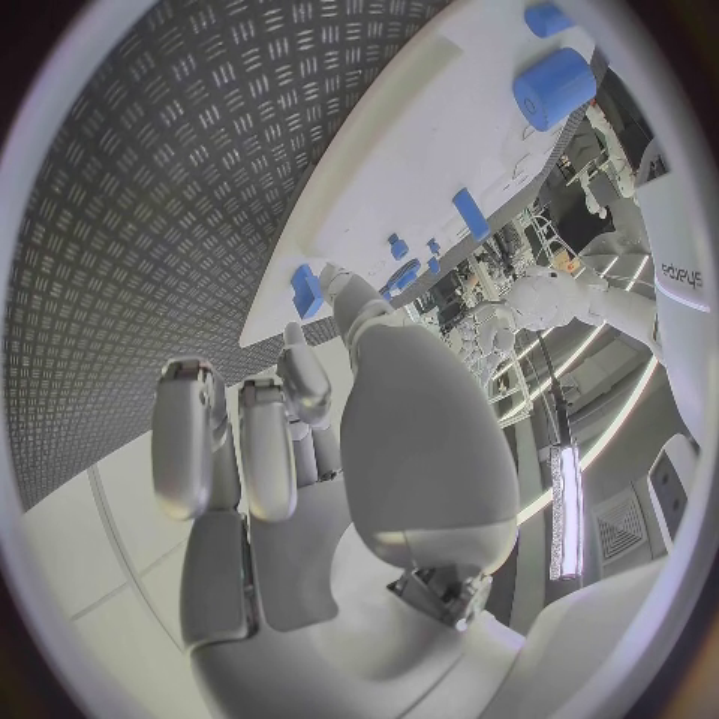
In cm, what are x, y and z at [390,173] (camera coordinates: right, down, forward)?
(1.9, -7.7, 8.6)

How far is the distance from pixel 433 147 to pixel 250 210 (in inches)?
3.85

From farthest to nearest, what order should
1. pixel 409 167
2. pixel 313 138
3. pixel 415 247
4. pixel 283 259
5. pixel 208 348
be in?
pixel 415 247 > pixel 208 348 > pixel 283 259 > pixel 409 167 > pixel 313 138

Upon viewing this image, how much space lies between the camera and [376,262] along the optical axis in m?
0.209

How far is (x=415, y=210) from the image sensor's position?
138mm

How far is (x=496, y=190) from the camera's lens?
0.188m

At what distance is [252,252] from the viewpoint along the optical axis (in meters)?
0.104

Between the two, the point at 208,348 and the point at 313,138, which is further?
the point at 208,348

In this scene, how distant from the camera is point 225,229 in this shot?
7.9 cm

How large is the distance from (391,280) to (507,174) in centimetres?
20.2

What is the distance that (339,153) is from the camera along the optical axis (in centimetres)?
7.3

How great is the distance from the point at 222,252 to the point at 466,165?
169mm

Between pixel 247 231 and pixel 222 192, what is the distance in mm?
27

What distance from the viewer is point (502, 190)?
0.657 ft

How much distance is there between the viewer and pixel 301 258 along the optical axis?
12.8 cm

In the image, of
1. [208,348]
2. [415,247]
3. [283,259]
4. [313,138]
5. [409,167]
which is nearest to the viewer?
[313,138]

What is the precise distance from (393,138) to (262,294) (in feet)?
0.385

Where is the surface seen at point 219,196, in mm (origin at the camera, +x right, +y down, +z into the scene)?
(-56, -56, 64)

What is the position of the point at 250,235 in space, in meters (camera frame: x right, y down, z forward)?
(-0.055, -0.054, 0.094)

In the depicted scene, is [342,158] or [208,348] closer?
[342,158]

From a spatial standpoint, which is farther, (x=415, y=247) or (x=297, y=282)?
(x=415, y=247)

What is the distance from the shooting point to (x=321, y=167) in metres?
0.079

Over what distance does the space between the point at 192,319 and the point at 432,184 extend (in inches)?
7.01
